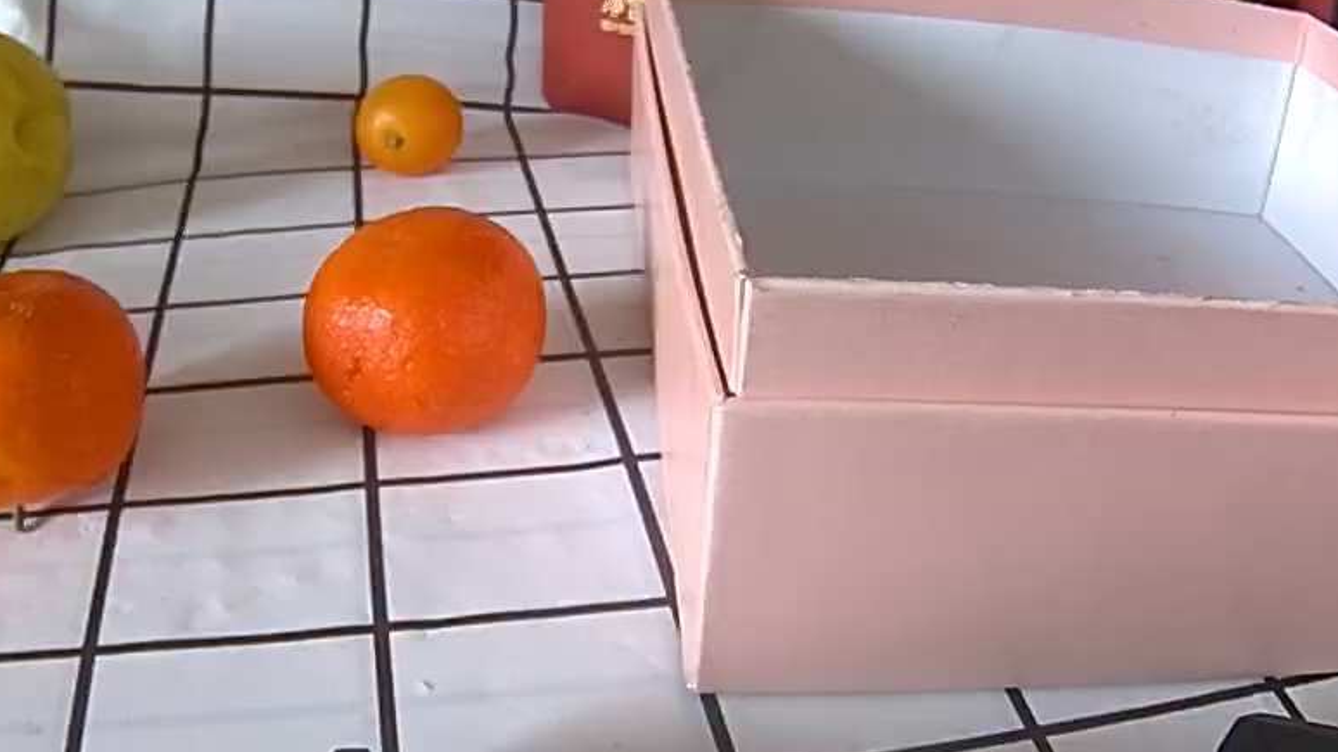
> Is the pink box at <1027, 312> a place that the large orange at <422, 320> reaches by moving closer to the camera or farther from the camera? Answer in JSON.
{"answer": "closer"}
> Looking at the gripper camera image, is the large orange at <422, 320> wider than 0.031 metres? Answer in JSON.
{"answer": true}
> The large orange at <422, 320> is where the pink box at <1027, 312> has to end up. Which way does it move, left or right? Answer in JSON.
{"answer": "left"}
